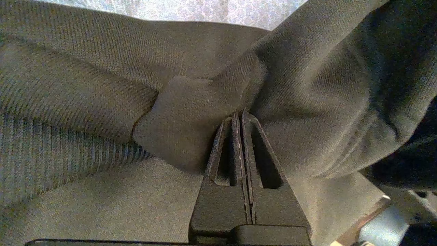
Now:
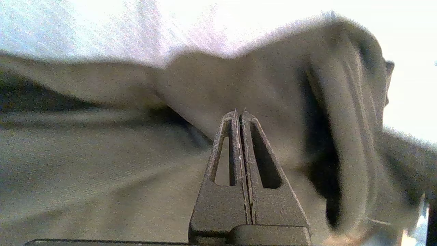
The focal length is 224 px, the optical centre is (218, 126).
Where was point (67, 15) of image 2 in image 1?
out of view
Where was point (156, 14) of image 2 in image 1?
out of view
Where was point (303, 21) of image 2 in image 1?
out of view
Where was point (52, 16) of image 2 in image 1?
out of view
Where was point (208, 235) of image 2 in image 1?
on the gripper
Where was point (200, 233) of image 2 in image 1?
on the gripper
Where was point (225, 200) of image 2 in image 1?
on the gripper
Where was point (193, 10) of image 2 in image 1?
out of view
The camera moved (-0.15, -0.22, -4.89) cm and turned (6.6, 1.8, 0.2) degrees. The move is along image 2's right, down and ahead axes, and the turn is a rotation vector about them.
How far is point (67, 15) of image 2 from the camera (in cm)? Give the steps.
In image 1: out of view, so can't triangulate
Depth by eye ≈ 14.5 cm
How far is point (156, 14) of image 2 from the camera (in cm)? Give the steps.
In image 1: out of view, so can't triangulate
Depth by eye ≈ 18.3 cm
